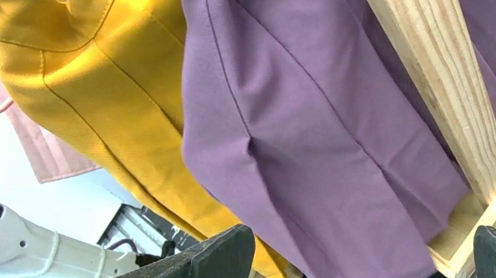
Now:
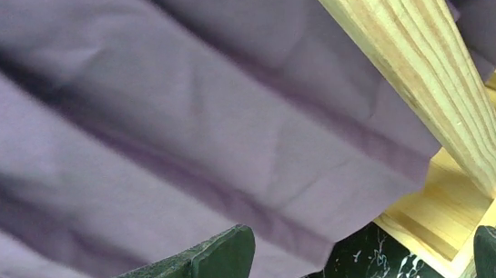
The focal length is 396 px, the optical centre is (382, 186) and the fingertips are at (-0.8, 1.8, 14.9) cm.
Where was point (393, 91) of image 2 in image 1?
[417, 92]
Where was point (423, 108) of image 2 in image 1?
[441, 109]
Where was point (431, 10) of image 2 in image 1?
[455, 28]
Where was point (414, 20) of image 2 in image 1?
[442, 34]
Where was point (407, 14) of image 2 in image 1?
[437, 29]
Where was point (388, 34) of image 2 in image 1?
[423, 42]
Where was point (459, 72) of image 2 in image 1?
[470, 81]
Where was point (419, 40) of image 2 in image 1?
[444, 51]
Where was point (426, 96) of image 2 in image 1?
[444, 99]
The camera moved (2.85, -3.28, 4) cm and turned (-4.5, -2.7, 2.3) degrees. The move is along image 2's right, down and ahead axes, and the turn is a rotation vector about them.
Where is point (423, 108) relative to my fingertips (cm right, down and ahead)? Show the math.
Match in image 1: (441, 109)
Lens distortion: small
Without the rotation = (441, 109) rotated by (4.5, 2.7, -2.3) degrees = (458, 73)
Shift in x = 458 - 423 = 35 px
Pixels from centre = 458 - 382 = 76 px
Depth = (focal length · move right - pixels from centre · move ahead) / shift = (396 · 2.85 - 76 · 4) / 35 = (1128.6 - 304) / 35 = 824.6 / 35 = 23.6 cm
Right of the camera = (x - centre x) · depth / focal length = (423 - 382) · 23.6 / 396 = 2.4 cm
Down from the camera = (y - centre y) · depth / focal length = (108 - 186) · 23.6 / 396 = -4.6 cm
Offset = (right, down, depth) - fingertips = (2.4, -4.6, 23.6) - (-0.8, 1.8, 14.9) = (3.2, -6.4, 8.7) cm
Between the fingers? no
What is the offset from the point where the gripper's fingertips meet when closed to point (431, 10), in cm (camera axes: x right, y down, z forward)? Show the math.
Match in image 1: (455, 28)
Lens distortion: small
Without the rotation = (455, 28) rotated by (4.5, 2.7, -2.3) degrees = (470, -14)
Shift in x = 470 - 431 = 39 px
Pixels from centre = 470 - 382 = 88 px
Depth = (focal length · move right - pixels from centre · move ahead) / shift = (396 · 2.85 - 88 · 4) / 39 = (1128.6 - 352) / 39 = 776.6 / 39 = 19.9 cm
Right of the camera = (x - centre x) · depth / focal length = (431 - 382) · 19.9 / 396 = 2.5 cm
Down from the camera = (y - centre y) · depth / focal length = (10 - 186) · 19.9 / 396 = -8.8 cm
Offset = (right, down, depth) - fingertips = (2.5, -8.8, 19.9) - (-0.8, 1.8, 14.9) = (3.3, -10.6, 5.0) cm
Between the fingers? no
